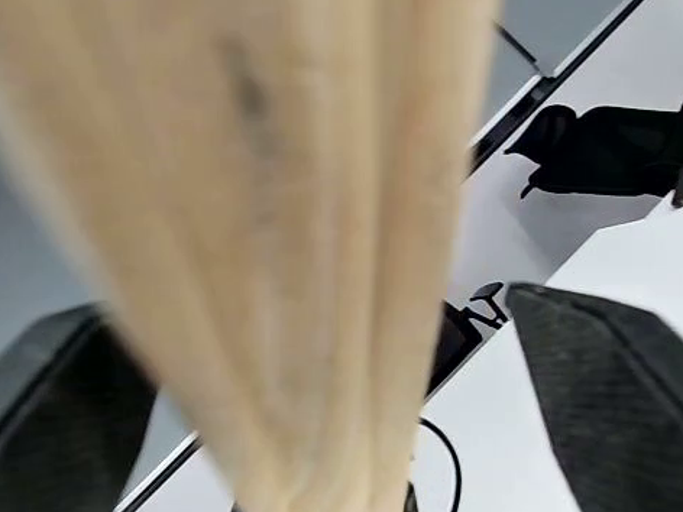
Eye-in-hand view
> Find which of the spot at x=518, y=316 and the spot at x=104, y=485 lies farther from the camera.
spot at x=518, y=316
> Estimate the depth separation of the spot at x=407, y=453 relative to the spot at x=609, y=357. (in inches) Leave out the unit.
0.9
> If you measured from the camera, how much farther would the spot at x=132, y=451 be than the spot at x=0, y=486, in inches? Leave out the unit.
0.9
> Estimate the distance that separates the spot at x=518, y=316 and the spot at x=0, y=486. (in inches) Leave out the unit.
3.5
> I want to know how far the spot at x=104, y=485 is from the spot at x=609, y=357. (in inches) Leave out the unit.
3.0
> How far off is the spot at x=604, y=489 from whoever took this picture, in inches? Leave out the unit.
2.7
